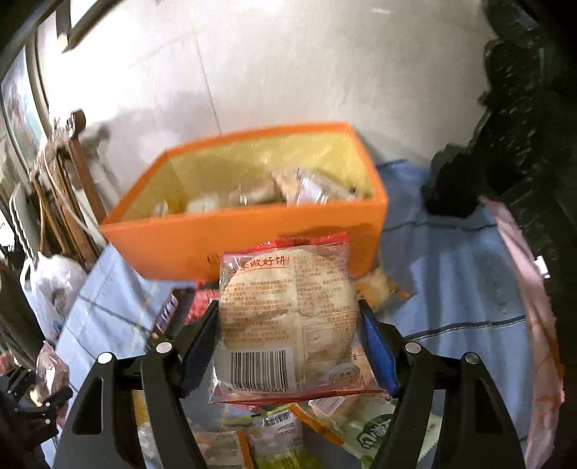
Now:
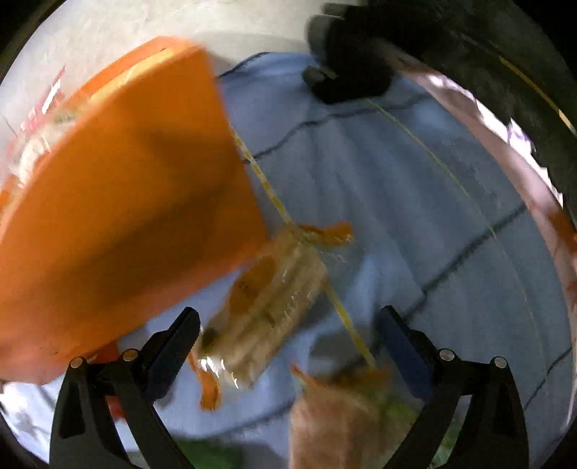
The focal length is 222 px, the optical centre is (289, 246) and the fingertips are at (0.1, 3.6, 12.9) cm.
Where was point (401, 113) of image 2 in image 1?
[470, 234]
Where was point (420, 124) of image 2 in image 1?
[478, 244]
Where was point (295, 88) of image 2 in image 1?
[414, 195]
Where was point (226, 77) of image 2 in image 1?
[379, 169]
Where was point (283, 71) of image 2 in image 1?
[411, 178]
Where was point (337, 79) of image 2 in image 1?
[438, 200]
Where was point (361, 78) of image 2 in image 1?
[454, 203]
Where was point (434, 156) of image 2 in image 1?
[476, 268]
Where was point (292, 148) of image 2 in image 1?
[399, 234]
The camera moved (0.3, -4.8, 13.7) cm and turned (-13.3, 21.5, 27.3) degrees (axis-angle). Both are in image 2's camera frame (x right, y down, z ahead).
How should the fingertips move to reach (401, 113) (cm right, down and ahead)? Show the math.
Same point in image 1: (470, 234)
Lens distortion: too large to triangulate
Estimated depth ≈ 18.5 cm
Right of the camera ≈ 12.0 cm
Down from the camera ≈ -14.2 cm
From the fingertips = (right, down, depth) − fingertips = (12.0, -14.2, 18.5) − (0.1, 3.6, 12.9) = (11.9, -17.8, 5.6) cm
Would the fingertips close on that exact spot? no
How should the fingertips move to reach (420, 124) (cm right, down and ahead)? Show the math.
Same point in image 1: (478, 244)
Lens distortion: too large to triangulate
Estimated depth ≈ 17.8 cm
Right of the camera ≈ 13.8 cm
Down from the camera ≈ -12.8 cm
From the fingertips = (right, down, depth) − fingertips = (13.8, -12.8, 17.8) − (0.1, 3.6, 12.9) = (13.7, -16.4, 4.9) cm
Would the fingertips close on that exact spot? no
